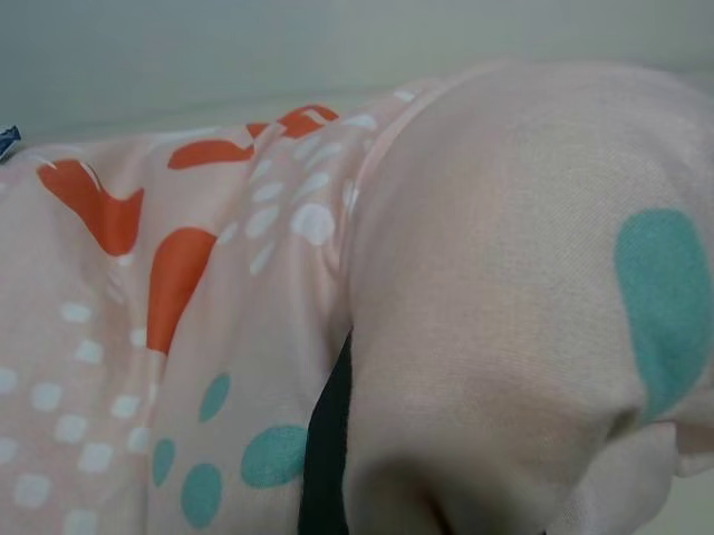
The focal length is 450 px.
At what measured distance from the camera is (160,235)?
153 millimetres

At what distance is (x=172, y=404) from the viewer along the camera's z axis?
11.0 cm

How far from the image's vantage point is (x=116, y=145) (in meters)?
0.203

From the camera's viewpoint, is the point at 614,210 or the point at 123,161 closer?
the point at 614,210

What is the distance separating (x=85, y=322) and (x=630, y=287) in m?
0.143

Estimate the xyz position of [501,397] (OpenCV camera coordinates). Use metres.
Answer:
(0.018, 0.017, 0.057)

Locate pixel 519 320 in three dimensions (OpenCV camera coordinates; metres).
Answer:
(0.021, 0.008, 0.058)

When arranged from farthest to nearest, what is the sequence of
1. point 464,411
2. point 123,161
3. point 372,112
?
point 123,161 → point 372,112 → point 464,411

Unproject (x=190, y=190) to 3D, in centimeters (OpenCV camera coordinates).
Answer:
(-6.1, -2.6, 16.5)

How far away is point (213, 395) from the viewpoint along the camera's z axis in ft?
0.328

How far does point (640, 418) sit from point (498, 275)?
29mm

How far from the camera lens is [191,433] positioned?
0.323ft

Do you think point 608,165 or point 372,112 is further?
point 372,112

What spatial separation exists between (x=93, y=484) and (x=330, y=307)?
77 millimetres

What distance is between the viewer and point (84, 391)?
0.126m

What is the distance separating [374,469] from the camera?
63 mm

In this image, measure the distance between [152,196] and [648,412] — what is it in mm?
165

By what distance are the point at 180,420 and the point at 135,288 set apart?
5.7 centimetres

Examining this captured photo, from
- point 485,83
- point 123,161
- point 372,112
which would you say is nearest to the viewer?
point 485,83

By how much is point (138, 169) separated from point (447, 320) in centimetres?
17.0

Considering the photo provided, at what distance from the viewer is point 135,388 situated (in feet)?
0.405

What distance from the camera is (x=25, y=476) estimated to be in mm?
113
